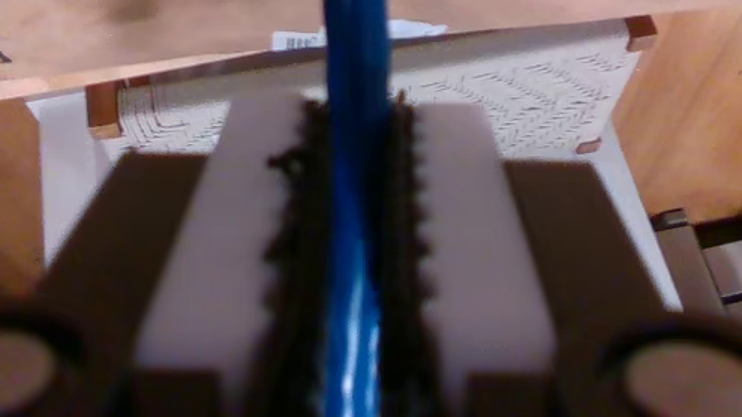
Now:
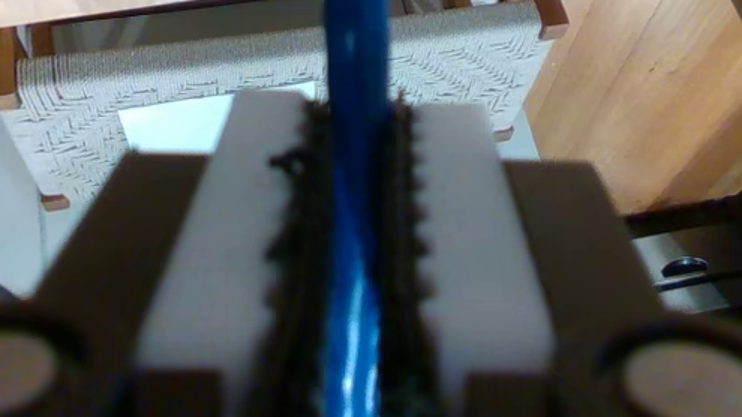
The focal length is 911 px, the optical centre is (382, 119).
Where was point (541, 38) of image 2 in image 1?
[629, 49]
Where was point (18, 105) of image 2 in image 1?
[120, 134]
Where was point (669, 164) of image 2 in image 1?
out of view
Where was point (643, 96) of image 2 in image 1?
[732, 99]
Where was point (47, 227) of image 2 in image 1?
hidden
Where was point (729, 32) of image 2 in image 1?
out of view
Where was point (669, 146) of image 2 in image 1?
out of view
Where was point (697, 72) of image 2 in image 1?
out of view
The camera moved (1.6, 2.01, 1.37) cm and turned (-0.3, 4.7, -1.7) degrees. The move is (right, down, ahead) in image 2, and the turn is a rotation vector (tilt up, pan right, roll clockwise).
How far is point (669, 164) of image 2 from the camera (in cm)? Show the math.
Match in image 1: out of view, so can't triangulate
Depth ≈ 283.3 cm
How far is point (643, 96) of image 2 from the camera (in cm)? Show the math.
Match in image 1: (732, 99)
Lens distortion: small
Without the rotation = (732, 99) rotated by (0.3, -4.7, 1.7) degrees = (649, 104)
Shift in y = 104 − 96 = 8 px, too small to triangulate
Depth ≈ 239.3 cm
